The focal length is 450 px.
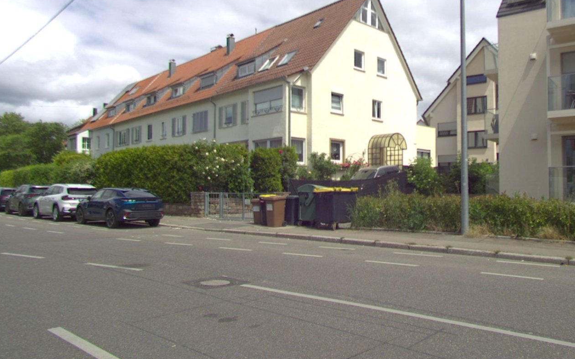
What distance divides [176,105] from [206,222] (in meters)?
21.0

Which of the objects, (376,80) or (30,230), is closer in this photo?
(30,230)

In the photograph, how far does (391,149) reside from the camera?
30402 mm

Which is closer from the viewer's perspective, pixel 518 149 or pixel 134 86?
pixel 518 149

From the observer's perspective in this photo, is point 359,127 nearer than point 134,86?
Yes

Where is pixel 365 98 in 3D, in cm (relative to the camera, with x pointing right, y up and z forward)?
(504, 505, 2892)

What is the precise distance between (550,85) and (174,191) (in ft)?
52.8

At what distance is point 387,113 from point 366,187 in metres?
11.8

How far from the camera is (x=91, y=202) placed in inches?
735

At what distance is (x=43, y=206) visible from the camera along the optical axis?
22.2 meters

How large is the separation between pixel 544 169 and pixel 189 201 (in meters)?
14.7

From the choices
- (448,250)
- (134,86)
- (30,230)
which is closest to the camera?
(448,250)

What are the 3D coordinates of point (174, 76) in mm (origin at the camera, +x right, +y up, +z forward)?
(-11423, 10291, 47880)

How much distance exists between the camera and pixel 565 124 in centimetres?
1417

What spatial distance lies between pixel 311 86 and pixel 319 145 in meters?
3.32

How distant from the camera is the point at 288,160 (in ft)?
78.0

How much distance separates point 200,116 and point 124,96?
2575 centimetres

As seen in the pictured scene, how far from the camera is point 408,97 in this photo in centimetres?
3202

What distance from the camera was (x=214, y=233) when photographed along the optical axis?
16.2m

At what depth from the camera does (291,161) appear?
24.4 metres

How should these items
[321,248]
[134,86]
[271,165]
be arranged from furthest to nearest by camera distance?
1. [134,86]
2. [271,165]
3. [321,248]

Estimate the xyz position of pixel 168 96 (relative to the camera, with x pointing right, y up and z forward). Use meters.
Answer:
(-10.69, 7.33, 42.51)

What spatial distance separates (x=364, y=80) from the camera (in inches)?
1138
